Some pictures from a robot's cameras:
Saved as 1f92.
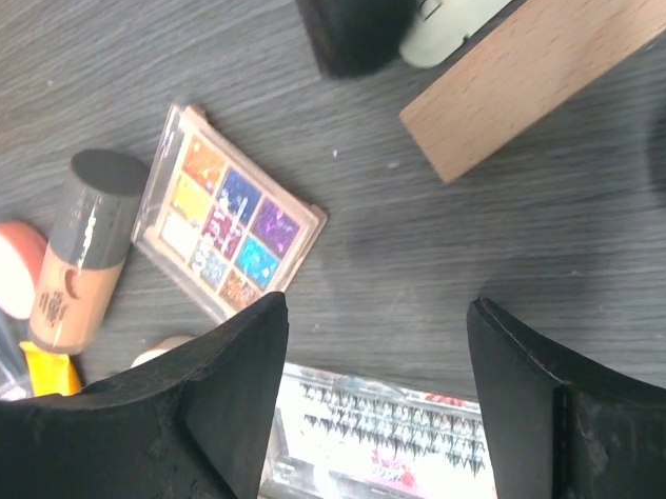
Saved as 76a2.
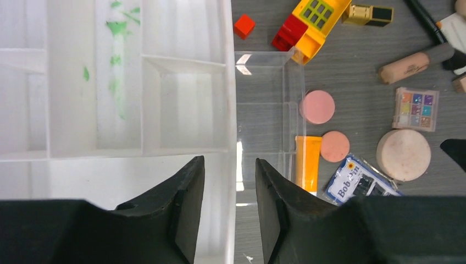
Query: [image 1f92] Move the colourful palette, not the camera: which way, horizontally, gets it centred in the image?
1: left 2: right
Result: 2: right
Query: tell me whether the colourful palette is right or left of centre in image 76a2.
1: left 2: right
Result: 2: right
